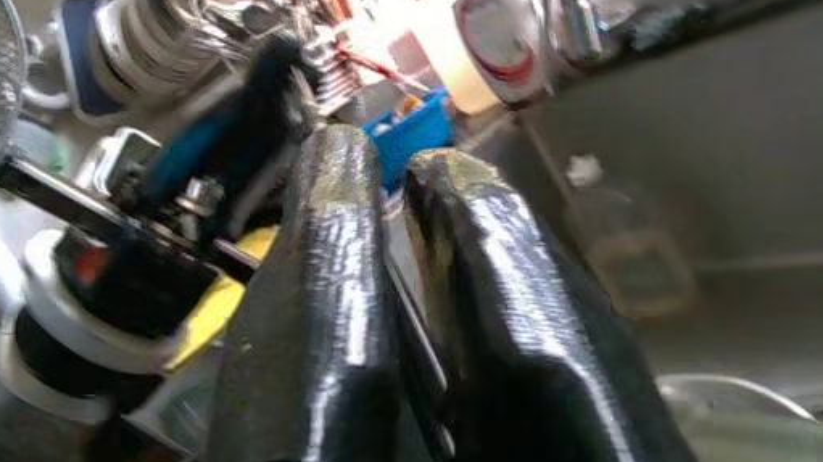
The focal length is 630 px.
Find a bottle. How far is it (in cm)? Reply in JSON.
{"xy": [636, 261], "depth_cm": 60.4}
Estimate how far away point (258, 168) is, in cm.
20.6
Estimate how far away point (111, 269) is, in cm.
19.9
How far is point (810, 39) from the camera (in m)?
0.46
